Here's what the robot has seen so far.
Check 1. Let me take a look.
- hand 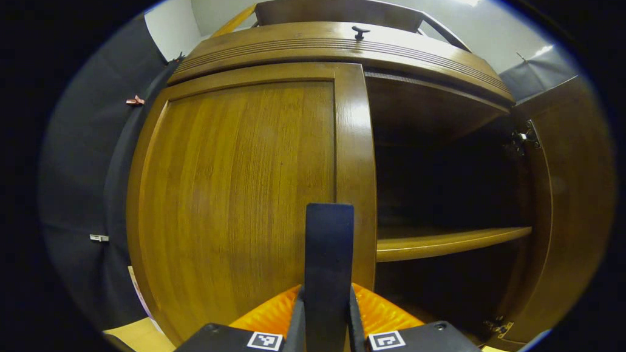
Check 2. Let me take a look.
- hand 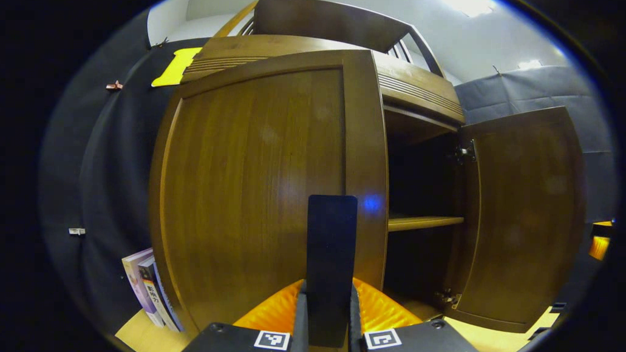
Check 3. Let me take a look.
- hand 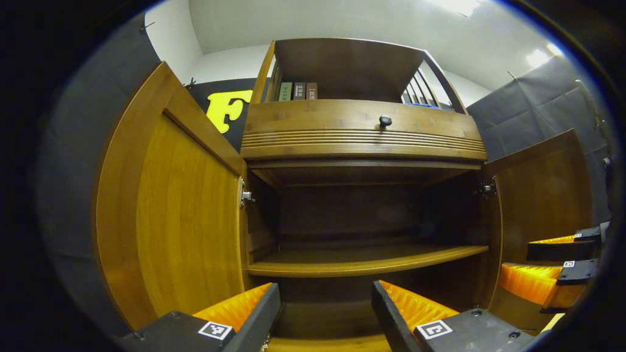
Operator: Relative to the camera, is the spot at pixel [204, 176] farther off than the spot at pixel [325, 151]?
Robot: No
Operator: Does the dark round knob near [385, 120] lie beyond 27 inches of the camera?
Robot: No
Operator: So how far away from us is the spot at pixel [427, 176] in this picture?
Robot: It's about 20.8 inches away.
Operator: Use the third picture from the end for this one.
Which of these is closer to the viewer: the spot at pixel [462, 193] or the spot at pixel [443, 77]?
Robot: the spot at pixel [443, 77]
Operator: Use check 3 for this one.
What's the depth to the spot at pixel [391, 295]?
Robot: It's 4.3 inches away.
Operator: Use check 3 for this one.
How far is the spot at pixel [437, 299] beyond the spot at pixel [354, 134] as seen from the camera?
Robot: My estimate is 2.2 inches.
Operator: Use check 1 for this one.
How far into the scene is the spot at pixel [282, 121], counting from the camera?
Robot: Roughly 6.4 inches from the viewpoint.
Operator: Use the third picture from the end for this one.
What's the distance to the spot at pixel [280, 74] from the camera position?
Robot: It's roughly 6.9 inches from the lens.
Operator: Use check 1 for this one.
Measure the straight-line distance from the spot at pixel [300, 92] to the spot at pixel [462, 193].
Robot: Roughly 15.9 inches.
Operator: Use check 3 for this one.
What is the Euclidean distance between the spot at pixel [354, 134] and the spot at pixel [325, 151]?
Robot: Close to 2.9 inches.
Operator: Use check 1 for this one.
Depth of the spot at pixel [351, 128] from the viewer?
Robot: The camera is 6.1 inches from the spot at pixel [351, 128].
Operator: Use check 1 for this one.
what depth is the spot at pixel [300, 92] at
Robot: I'd estimate 6.7 inches.
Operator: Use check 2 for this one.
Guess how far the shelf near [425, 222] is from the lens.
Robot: Approximately 12.3 inches.
